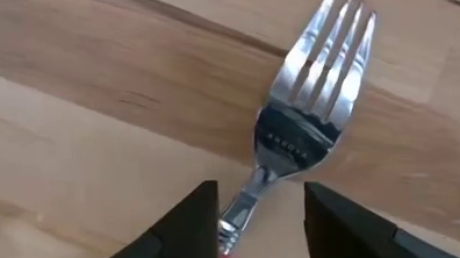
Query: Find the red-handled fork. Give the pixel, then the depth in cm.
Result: (299, 142), 13.4 cm
